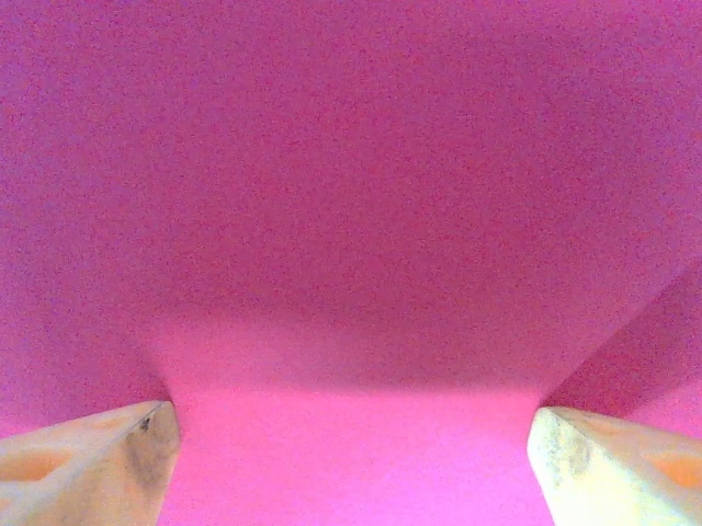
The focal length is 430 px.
- Which is the more faraway one, the surface at (485, 494) or the surface at (645, 453)?
- The surface at (485, 494)
- does the surface at (78, 255) exceed 49 millimeters in distance from the camera
(yes/no)
- Yes
- Tell me the distance between the camera and the surface at (449, 235).
- 74 millimeters
- Now find how far the surface at (645, 453) is from the surface at (216, 183).
- 83 millimeters
- What is the depth value of the surface at (276, 195)?
- 72 millimeters
